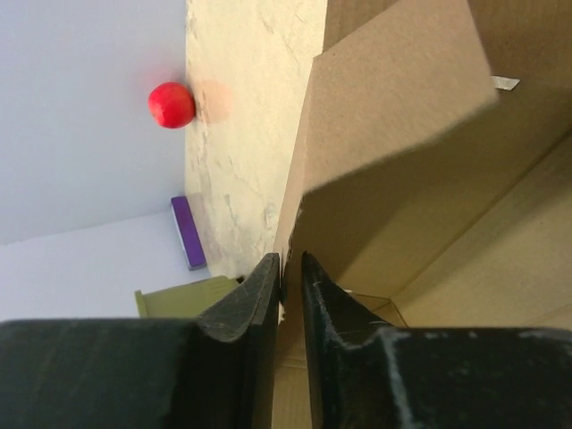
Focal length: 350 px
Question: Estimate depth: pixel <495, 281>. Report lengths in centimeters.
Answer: About 17 cm

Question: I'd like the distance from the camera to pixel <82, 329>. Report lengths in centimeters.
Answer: About 3 cm

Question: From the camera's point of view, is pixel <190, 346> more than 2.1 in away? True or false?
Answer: False

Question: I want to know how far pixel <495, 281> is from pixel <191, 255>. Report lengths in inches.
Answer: About 31 in

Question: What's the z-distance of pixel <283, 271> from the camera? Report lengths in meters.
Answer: About 0.13 m

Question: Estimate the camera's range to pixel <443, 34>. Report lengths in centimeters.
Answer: About 8 cm

